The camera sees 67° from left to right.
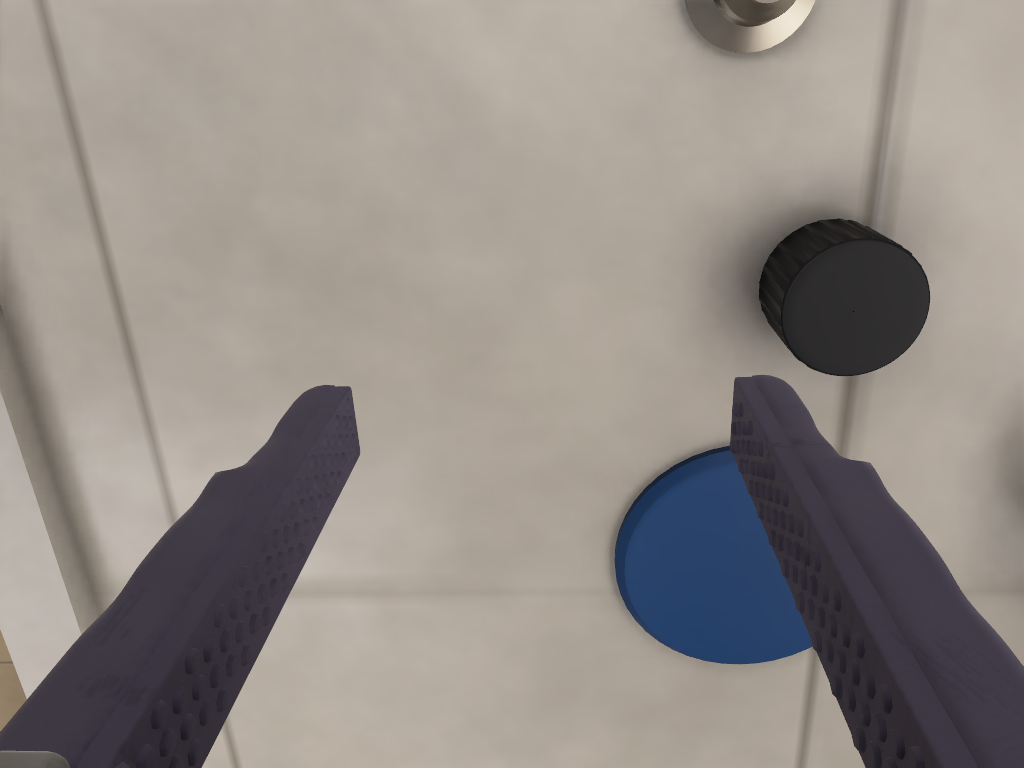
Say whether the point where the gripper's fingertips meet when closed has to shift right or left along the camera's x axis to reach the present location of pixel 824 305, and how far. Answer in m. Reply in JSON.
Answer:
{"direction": "right", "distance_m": 0.102}

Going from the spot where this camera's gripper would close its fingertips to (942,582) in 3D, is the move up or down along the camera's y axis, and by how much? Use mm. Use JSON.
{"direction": "down", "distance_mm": 18}

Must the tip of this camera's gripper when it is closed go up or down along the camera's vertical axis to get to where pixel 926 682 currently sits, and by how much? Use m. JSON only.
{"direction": "down", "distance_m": 0.025}

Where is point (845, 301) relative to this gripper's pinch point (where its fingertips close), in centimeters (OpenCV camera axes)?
(10.9, -3.5, 10.0)

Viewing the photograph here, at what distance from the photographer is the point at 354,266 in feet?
1.014

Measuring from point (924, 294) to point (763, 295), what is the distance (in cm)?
5.5

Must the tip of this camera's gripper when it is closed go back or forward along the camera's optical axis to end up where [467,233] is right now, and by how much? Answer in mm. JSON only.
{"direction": "forward", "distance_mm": 133}

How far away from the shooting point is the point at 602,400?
32.5 centimetres

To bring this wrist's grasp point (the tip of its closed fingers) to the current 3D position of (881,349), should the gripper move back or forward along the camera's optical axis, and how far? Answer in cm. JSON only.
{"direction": "forward", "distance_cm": 10.6}

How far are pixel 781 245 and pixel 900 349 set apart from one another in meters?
0.056

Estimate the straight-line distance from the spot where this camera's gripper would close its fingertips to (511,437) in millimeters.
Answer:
168

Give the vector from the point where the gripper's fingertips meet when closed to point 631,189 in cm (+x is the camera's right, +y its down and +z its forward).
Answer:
(3.9, -8.0, 12.3)

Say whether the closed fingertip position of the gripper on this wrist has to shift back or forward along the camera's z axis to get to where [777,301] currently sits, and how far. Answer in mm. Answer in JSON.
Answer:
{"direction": "forward", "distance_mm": 108}

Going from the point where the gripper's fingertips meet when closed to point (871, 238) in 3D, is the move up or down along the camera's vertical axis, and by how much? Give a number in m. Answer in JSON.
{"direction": "up", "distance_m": 0.056}

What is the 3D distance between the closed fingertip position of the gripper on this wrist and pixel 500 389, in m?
0.159

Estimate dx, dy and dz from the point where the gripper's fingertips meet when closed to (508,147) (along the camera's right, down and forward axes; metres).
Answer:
(-0.008, -0.095, 0.120)

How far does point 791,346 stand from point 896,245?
0.047m

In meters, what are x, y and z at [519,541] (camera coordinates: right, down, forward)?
(0.003, 0.072, 0.355)

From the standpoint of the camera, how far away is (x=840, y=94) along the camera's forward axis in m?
0.274

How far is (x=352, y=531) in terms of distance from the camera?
0.359 metres
